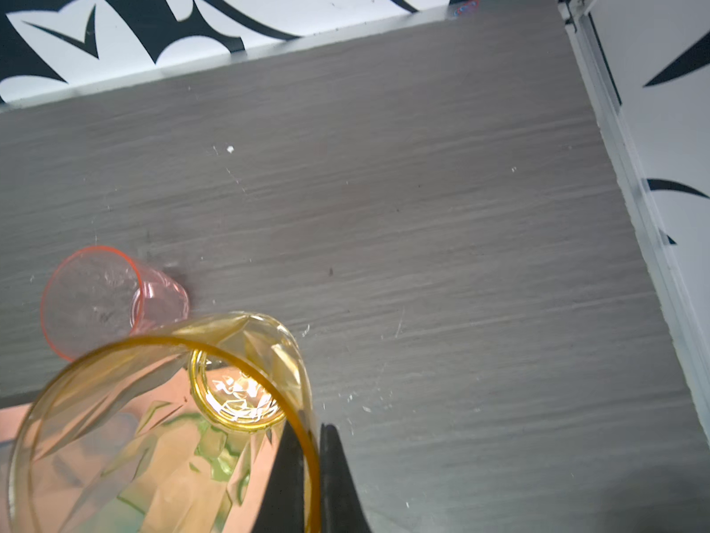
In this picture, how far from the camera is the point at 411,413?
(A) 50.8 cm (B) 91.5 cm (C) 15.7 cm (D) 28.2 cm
(D) 28.2 cm
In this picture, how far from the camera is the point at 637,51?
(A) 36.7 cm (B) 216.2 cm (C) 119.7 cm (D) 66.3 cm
(A) 36.7 cm
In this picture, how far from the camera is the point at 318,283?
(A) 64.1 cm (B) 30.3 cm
(B) 30.3 cm
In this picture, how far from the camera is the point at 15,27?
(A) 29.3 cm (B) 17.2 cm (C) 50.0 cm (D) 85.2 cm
(A) 29.3 cm
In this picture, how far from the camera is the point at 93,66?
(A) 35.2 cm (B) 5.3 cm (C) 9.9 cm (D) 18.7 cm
(A) 35.2 cm
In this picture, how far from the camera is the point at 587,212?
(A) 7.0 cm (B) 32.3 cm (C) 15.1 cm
(B) 32.3 cm
